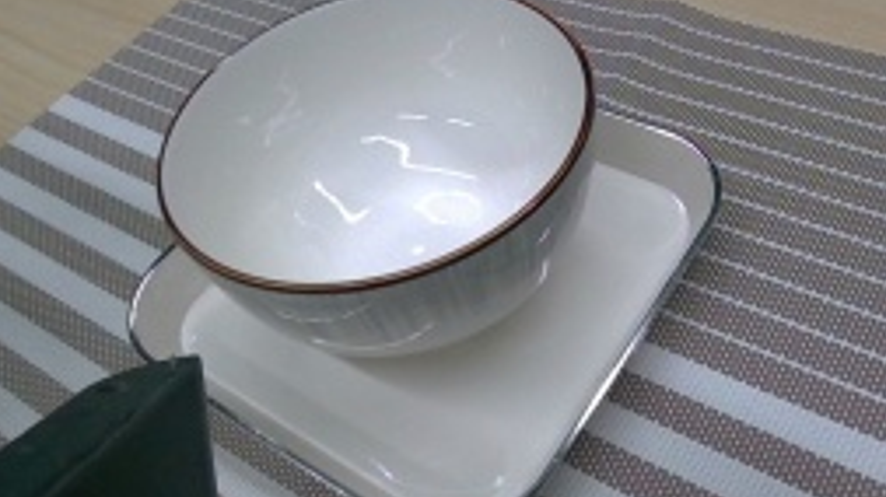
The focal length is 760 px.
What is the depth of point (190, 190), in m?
0.204
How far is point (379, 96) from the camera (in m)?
0.237
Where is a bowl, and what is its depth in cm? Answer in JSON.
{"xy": [393, 92], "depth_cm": 23.7}
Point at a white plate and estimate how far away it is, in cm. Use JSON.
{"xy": [435, 432], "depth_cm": 21.9}
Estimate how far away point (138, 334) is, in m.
0.241
